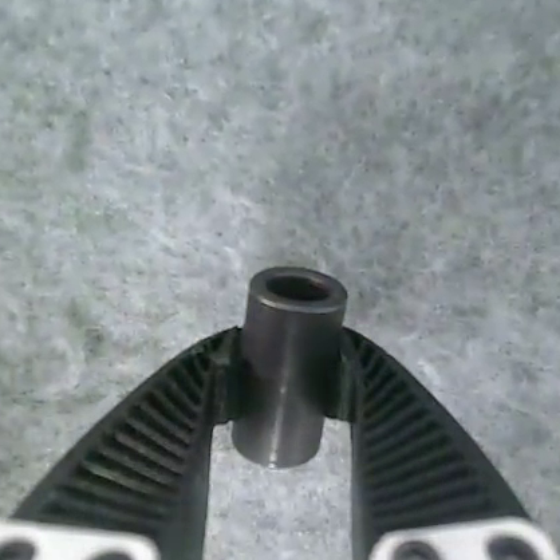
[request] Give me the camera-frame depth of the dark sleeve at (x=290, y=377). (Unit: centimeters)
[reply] 11.4
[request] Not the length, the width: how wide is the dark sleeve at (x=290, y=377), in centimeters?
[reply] 1.8
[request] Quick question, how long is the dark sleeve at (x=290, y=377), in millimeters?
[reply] 40
